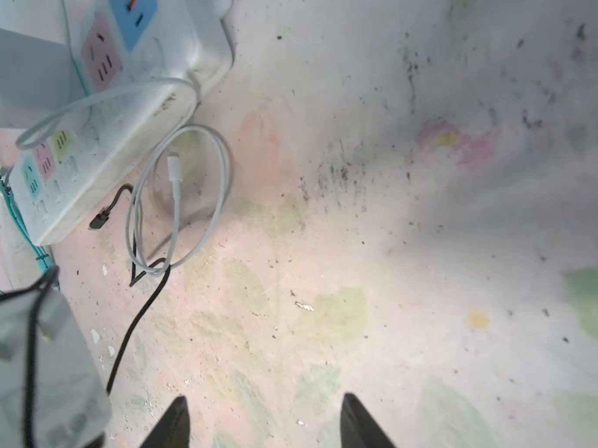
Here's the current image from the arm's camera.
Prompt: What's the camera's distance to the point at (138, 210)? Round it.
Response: about 23 cm

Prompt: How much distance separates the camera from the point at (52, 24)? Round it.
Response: about 25 cm

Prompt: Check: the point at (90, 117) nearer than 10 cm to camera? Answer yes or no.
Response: no

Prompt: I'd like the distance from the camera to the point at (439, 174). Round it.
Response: about 13 cm

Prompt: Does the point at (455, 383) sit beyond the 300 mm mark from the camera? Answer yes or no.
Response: no

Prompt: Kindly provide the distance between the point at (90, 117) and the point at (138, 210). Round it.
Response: about 7 cm

